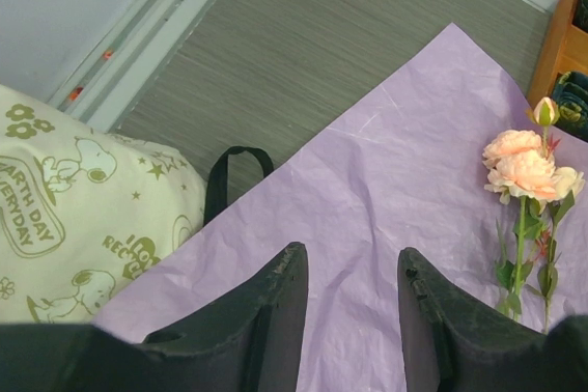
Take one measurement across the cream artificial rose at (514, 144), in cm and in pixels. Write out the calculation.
Real span ≈ 6.3 cm
Opposite edges: (483, 155), (539, 137)
Span in pixels = √((539 − 483)² + (155 − 137)²) = 59 px
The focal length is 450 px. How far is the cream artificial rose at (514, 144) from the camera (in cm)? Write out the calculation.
Distance = focal length × real span ÷ span in pixels = 450 × 6.3 ÷ 59 = 48.1 cm
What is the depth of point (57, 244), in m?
0.30
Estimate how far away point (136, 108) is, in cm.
44.5
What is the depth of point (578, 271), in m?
0.49
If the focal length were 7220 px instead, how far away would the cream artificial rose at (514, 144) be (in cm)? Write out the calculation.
Distance = focal length × real span ÷ span in pixels = 7220 × 6.3 ÷ 59 = 770.9 cm
